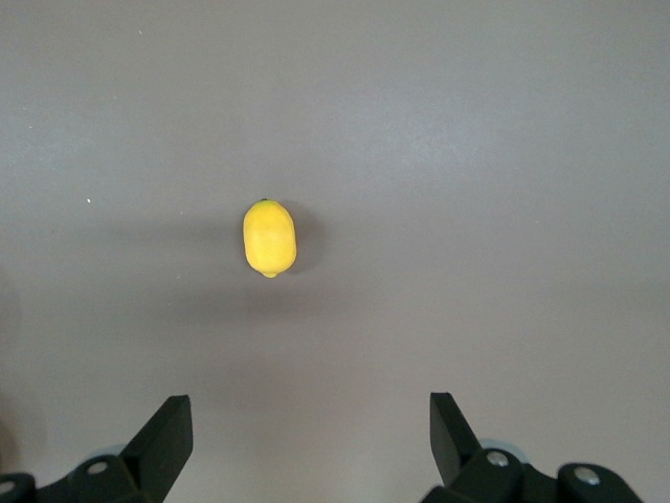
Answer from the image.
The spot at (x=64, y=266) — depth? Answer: It's about 0.525 meters away.
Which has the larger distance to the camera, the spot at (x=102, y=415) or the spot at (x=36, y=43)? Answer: The spot at (x=102, y=415) is the more distant one.
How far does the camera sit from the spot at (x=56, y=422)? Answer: It's roughly 0.567 meters from the lens.
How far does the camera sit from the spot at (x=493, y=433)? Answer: Its depth is about 0.554 meters.
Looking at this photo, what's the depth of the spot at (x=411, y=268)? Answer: The spot at (x=411, y=268) sits about 0.514 meters away.
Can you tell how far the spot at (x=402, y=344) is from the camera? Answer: It's 0.533 meters away.
